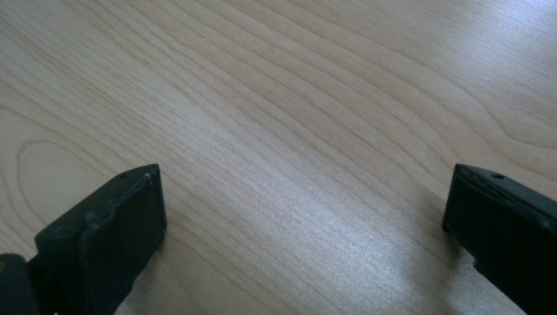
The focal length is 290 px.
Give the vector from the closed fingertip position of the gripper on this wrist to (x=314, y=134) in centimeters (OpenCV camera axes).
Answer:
(0.6, -1.6, 0.1)

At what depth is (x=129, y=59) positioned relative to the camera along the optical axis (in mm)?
132

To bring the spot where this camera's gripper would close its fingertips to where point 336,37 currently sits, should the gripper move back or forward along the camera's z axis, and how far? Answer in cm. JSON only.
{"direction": "forward", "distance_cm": 2.5}

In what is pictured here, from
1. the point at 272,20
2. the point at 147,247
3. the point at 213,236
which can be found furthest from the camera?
the point at 272,20

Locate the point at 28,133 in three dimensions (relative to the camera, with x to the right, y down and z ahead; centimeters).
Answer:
(-10.1, -1.0, 11.5)

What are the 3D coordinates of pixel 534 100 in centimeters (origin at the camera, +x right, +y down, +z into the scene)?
(10.8, -2.4, 12.0)

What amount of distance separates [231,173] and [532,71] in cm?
13.9

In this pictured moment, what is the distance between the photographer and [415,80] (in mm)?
125

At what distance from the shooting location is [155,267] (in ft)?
0.30

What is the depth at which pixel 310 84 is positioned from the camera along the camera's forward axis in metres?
0.12

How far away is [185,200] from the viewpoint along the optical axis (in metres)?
0.10

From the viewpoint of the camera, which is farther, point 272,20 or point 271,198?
point 272,20

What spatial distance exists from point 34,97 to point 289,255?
127mm

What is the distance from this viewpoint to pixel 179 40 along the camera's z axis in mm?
137

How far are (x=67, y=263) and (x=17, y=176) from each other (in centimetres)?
8.3

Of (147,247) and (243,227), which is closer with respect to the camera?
(147,247)

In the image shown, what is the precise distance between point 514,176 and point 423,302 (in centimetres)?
5.9

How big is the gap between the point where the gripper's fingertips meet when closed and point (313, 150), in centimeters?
1.1

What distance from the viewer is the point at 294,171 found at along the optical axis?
0.11 metres

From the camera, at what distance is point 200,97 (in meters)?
0.12

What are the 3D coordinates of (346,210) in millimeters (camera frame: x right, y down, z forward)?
(24, 19, 99)

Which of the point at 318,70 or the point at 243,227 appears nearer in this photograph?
the point at 243,227

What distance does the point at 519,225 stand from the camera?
0.06m

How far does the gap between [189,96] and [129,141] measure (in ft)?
0.10

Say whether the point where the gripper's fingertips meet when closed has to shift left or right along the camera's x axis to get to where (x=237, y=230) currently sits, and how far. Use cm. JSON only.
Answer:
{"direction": "left", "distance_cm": 2.3}

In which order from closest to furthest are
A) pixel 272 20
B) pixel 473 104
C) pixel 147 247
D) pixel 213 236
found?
pixel 147 247 < pixel 213 236 < pixel 473 104 < pixel 272 20
